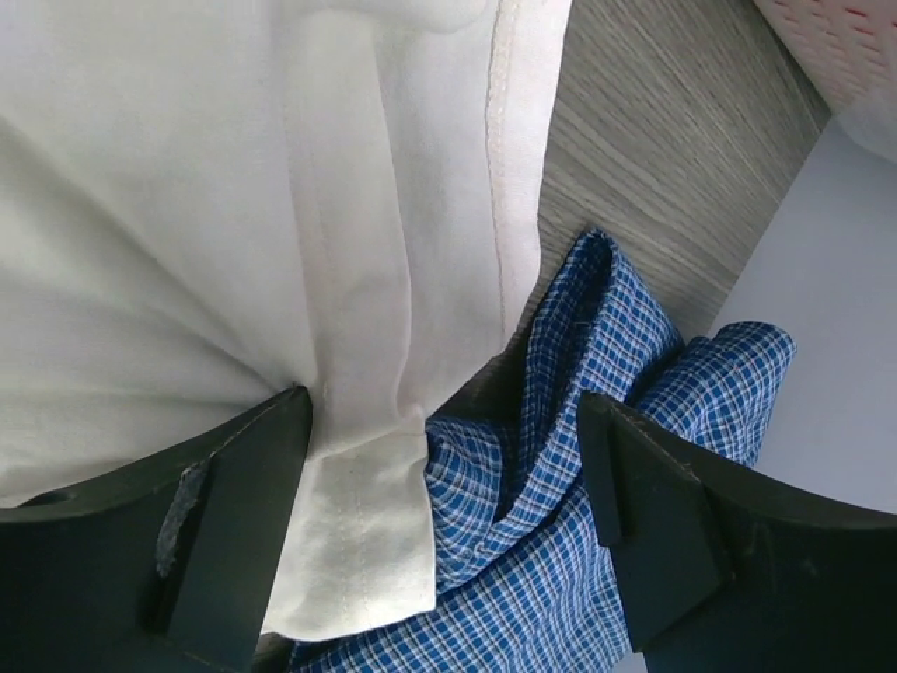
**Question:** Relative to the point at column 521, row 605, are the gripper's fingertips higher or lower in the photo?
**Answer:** higher

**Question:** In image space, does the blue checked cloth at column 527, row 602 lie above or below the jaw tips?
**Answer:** below

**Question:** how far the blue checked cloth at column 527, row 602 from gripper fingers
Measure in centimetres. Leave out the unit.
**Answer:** 9.5

